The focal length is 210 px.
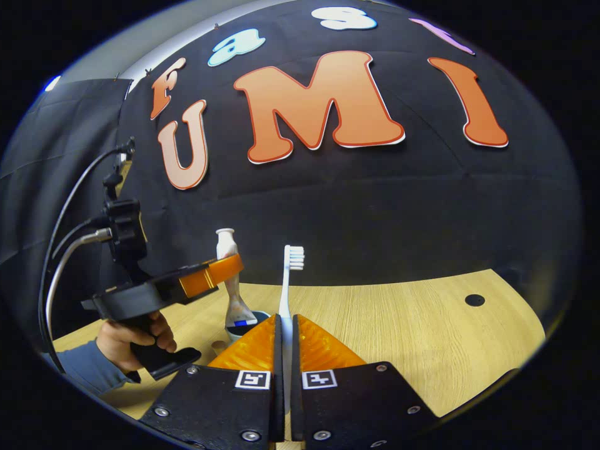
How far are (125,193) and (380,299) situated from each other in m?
1.117

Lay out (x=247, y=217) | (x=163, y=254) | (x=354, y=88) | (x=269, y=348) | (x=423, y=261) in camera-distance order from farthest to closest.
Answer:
(x=163, y=254) > (x=247, y=217) > (x=423, y=261) > (x=354, y=88) > (x=269, y=348)

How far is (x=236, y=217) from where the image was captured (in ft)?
1.736

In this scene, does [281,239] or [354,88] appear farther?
[281,239]

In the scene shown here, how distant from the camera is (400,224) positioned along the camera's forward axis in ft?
1.301

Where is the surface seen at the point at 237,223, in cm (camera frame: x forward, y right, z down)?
(53.5, -17.4, -0.5)

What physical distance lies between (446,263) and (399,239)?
0.515ft

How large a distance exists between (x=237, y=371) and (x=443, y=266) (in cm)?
50.6

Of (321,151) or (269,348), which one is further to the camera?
(321,151)

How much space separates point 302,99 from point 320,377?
0.487 m

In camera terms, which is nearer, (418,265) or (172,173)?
(418,265)

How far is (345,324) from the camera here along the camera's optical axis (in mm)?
329

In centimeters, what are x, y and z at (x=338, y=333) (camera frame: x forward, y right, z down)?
(30.5, 7.4, 22.0)

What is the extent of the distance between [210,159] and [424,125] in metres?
0.541

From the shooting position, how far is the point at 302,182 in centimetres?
43.4

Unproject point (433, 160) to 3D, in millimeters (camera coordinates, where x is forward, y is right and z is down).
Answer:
(323, 278, -150)

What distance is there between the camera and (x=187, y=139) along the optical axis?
19.71 inches

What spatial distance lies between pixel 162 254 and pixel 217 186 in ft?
1.673

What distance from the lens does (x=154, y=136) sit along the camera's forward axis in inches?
21.35

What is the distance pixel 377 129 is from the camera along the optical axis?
1.110 ft

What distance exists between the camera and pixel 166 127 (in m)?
0.513

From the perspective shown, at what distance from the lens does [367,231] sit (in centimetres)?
42.8

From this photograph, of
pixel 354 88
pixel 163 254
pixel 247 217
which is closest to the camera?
pixel 354 88
